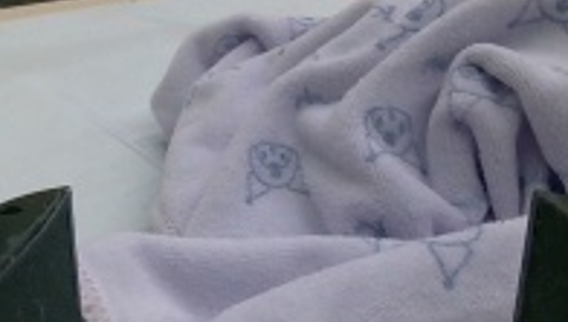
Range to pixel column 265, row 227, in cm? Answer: Close to 21 cm.
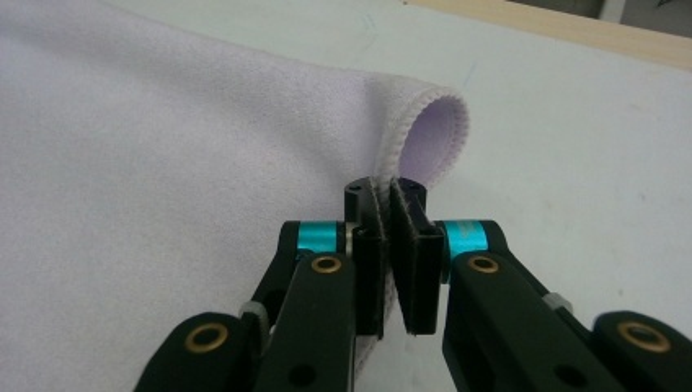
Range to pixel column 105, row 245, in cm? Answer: Close to 16 cm.
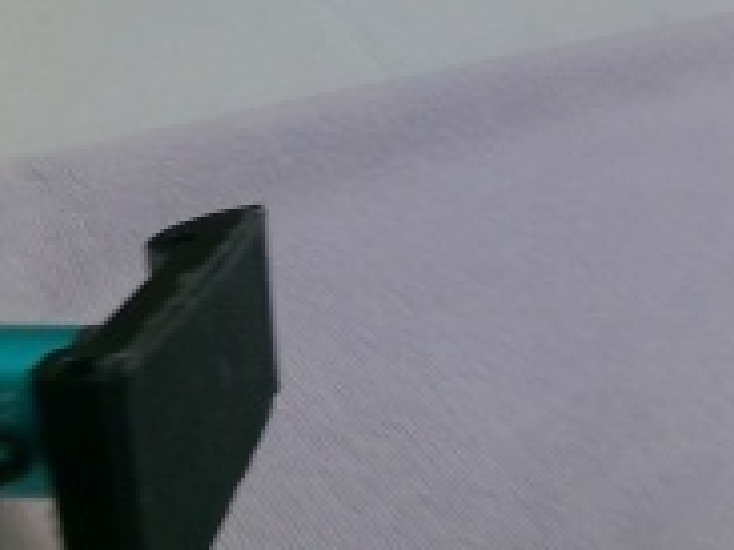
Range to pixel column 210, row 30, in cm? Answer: Close to 25 cm.
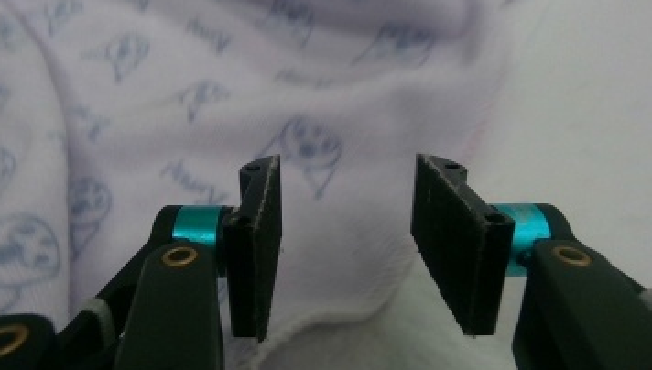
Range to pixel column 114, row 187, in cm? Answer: Close to 12 cm.
